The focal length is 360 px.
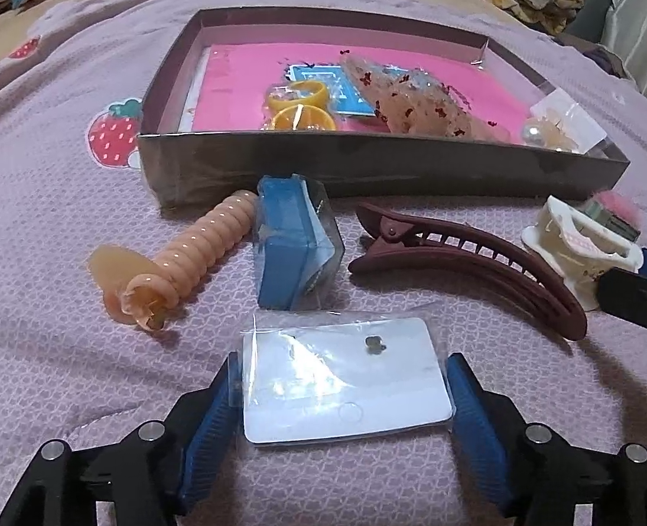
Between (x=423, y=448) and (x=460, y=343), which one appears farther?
(x=460, y=343)

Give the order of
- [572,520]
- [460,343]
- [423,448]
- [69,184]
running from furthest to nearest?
1. [69,184]
2. [460,343]
3. [423,448]
4. [572,520]

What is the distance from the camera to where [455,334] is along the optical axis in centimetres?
13.1

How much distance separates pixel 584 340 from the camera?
13.5cm

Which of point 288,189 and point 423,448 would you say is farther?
point 288,189

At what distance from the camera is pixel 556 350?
130 mm

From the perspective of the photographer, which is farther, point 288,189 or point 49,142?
point 49,142

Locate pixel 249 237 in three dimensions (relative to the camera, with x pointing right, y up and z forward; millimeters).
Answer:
(-31, 11, 149)

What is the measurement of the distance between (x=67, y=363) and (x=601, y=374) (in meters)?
0.22

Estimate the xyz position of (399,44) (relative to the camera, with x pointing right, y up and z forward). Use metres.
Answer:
(0.073, 0.221, 0.314)

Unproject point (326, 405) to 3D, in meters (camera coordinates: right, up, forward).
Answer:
(0.001, -0.043, 0.104)

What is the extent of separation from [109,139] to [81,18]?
12.54 inches

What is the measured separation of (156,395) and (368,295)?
0.280ft

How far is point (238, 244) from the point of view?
0.15 meters

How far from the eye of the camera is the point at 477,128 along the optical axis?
17.7 cm

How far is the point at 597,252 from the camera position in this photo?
0.449 ft

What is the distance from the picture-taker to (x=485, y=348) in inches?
5.06

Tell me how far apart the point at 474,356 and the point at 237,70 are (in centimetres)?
25.5

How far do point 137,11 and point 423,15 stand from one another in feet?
1.29

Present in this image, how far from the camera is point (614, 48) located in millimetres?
1157

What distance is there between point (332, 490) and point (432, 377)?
4.8cm

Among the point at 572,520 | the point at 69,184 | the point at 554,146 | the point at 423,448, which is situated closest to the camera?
the point at 572,520

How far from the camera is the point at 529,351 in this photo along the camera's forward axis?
12.9 cm
